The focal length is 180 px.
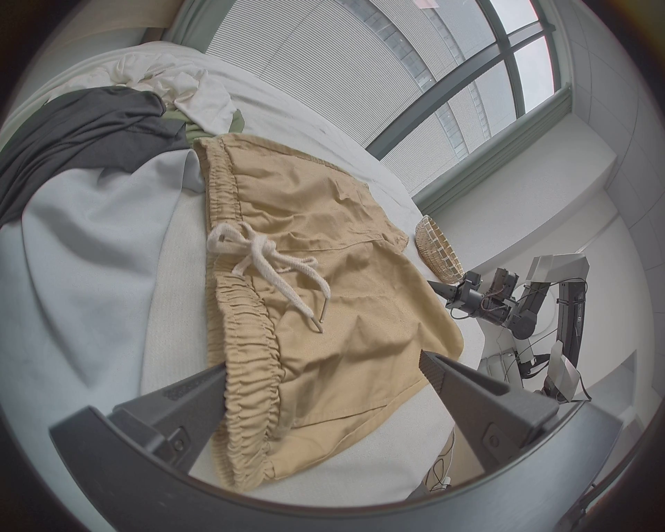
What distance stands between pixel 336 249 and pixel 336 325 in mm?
104

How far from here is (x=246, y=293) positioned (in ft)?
0.381

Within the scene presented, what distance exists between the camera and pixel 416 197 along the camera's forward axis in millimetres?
1658

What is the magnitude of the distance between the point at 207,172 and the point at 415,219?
35.68 inches

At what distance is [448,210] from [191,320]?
7.353 ft

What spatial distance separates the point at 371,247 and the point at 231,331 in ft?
0.759

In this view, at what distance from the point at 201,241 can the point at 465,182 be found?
83.74 inches

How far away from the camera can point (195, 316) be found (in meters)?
0.108

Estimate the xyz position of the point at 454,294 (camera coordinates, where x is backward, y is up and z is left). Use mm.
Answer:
(-365, -65, -285)

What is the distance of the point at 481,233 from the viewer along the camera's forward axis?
4.948 ft

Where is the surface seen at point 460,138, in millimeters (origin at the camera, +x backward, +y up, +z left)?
(-1157, 1139, -1141)

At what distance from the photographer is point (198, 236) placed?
0.444 ft

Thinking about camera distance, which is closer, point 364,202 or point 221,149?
point 221,149

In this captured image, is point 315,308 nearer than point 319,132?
Yes

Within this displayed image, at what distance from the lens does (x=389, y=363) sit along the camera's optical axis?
0.212 m

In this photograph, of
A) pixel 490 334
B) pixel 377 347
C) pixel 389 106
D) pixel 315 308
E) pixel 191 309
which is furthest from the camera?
pixel 490 334

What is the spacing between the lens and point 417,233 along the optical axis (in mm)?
565

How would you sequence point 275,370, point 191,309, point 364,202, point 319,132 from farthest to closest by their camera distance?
point 319,132 > point 364,202 > point 191,309 > point 275,370

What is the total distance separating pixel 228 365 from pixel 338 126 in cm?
143.3

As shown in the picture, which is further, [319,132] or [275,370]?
[319,132]

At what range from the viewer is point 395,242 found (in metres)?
0.420

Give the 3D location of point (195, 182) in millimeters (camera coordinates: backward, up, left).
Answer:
(-139, 82, 134)

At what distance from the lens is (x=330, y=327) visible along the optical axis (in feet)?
0.486
